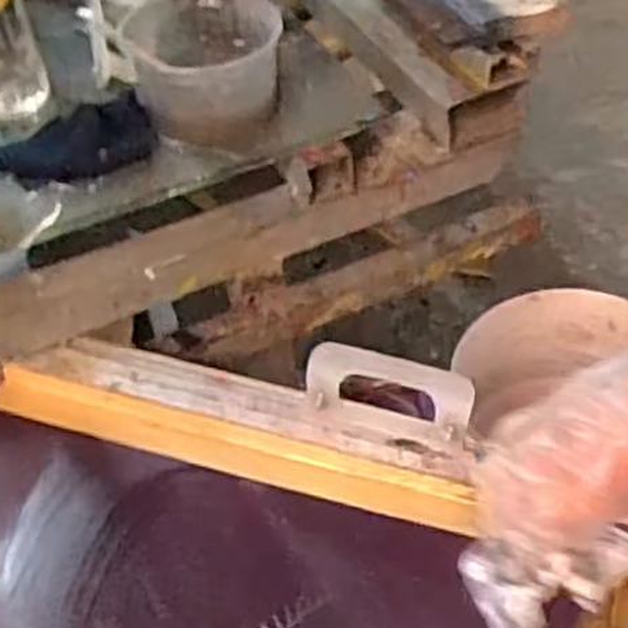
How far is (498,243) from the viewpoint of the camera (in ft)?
2.648

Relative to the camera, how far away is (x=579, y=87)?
2.032m

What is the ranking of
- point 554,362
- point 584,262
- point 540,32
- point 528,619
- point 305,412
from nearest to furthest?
point 528,619 → point 305,412 → point 540,32 → point 554,362 → point 584,262

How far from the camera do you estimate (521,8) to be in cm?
73.6

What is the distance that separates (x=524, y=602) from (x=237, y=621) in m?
0.184

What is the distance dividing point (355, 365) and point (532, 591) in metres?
0.193

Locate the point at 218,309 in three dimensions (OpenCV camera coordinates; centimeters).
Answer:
(-7.3, -0.3, 74.7)

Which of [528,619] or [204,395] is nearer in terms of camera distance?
[528,619]

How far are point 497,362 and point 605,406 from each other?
2.238 ft

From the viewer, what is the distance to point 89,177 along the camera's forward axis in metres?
0.707

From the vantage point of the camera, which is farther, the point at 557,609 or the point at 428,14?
the point at 428,14

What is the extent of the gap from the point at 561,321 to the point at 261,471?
2.259 ft

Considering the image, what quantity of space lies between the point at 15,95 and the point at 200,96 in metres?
0.161

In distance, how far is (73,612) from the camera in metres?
0.615

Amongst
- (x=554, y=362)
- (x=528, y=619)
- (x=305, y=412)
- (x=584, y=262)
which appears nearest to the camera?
(x=528, y=619)

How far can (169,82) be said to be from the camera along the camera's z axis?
2.217 ft

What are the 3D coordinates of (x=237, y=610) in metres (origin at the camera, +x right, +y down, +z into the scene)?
(-0.049, 0.191, 0.604)

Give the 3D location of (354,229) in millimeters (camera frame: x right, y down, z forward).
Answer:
(32, -66, 755)

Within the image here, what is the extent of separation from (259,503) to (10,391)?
0.697 feet

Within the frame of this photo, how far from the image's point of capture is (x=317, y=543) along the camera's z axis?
24.95 inches

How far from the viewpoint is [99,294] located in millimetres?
703

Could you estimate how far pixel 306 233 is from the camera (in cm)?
74.6

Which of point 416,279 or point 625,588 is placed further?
point 416,279
